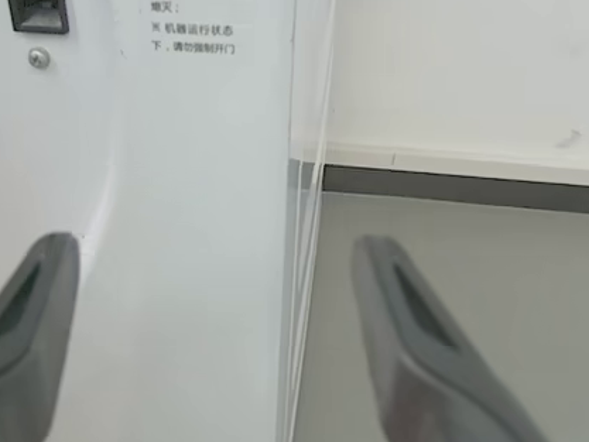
Pixel (x=189, y=269) — depth?
(A) 0.658 meters
(B) 0.306 meters
=> (B) 0.306 meters
Out of pixel (x=126, y=346) and pixel (x=423, y=424), which one is the farther away?
(A) pixel (x=423, y=424)
(B) pixel (x=126, y=346)
=> (B) pixel (x=126, y=346)
How far apart, point to point, are pixel (x=246, y=304) and pixel (x=189, y=269)?
(A) 0.129 meters
(B) 0.064 meters
(C) 0.031 meters
=> (C) 0.031 meters
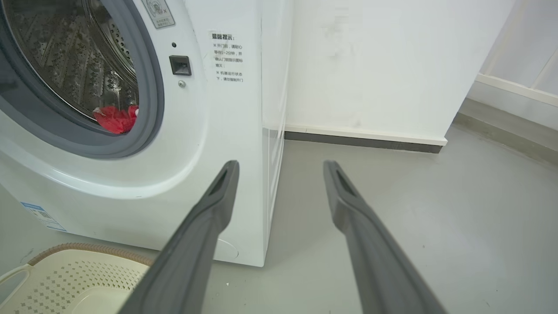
Pixel (x=320, y=114) — depth?
(A) 0.905 meters
(B) 1.965 meters
=> (A) 0.905 meters
Out of pixel (x=203, y=90) and pixel (x=84, y=130), which one is the farther away?
(A) pixel (x=84, y=130)
(B) pixel (x=203, y=90)
=> (A) pixel (x=84, y=130)
How far apart, point to point, are pixel (x=320, y=114) and pixel (x=167, y=163)?
(A) 0.398 meters
(B) 0.683 meters
=> (B) 0.683 meters
